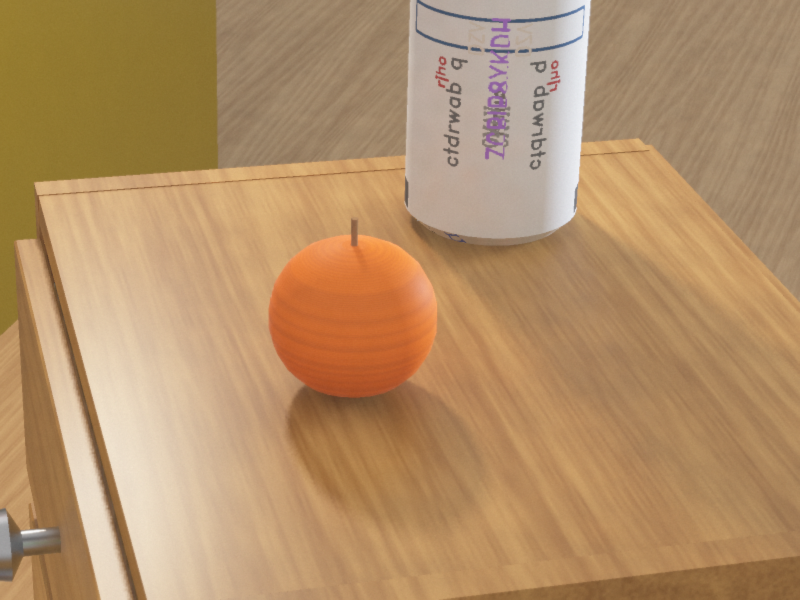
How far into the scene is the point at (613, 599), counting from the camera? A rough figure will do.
68 centimeters
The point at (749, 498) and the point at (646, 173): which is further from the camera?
the point at (646, 173)
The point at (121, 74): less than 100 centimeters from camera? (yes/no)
no
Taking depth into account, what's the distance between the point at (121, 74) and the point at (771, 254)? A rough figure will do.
150 centimeters
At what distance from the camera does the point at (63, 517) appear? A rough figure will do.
80 centimeters
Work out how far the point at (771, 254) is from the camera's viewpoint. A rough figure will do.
343 centimeters
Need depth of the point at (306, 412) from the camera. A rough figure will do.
77 centimeters
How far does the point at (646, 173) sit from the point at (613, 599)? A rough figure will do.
33 centimeters
